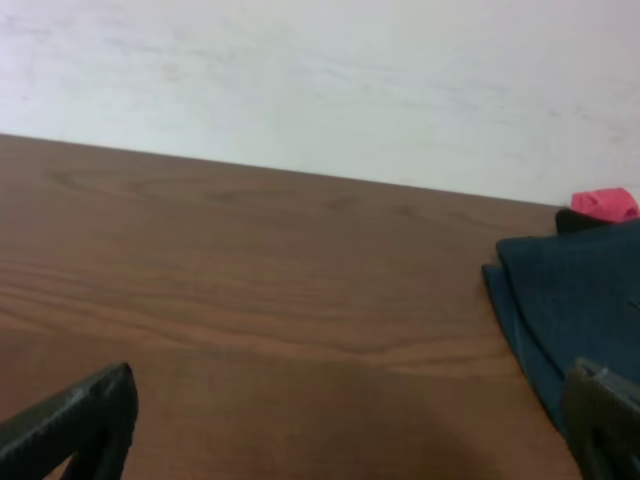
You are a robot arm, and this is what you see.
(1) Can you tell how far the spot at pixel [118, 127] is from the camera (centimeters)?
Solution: 59.1
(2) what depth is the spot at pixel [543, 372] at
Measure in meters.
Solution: 0.315
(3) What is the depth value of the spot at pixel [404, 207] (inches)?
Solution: 21.5
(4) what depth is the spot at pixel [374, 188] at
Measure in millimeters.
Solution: 582
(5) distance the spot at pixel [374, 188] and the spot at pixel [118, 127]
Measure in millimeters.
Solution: 352
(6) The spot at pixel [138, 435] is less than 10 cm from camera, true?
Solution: Nope
